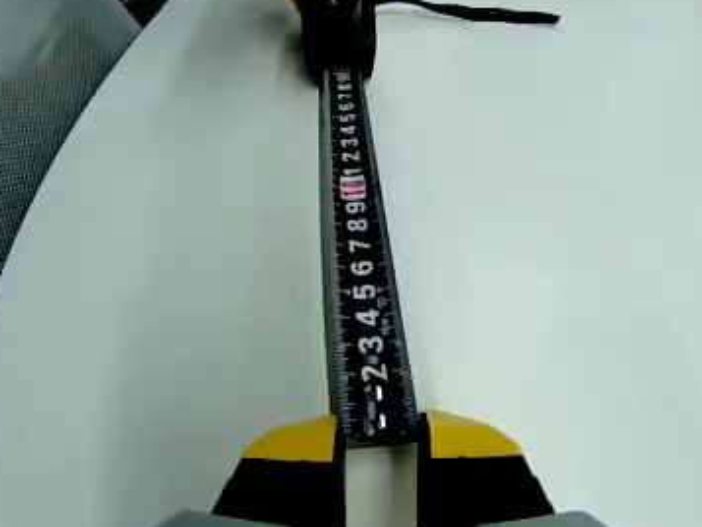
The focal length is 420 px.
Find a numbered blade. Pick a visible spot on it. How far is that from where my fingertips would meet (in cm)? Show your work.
Where the fingertips would meet: pixel (399, 410), depth ~ 12.5 cm
Numbered blade: pixel (372, 384), depth ~ 12.3 cm
Forward = object depth - fingertip depth = 12.3 - 12.5 = -0.2 cm
Right of the fingertips ~ -0.9 cm
Down from the fingertips ~ -1.1 cm
Straight-line distance = sqrt(forward**2 + right**2 + down**2) = sqrt((-0.2)**2 + (-0.9)**2 + (-1.1)**2) = 1.4 cm
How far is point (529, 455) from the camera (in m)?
0.115
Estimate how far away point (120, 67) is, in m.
0.293
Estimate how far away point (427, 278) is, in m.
0.159
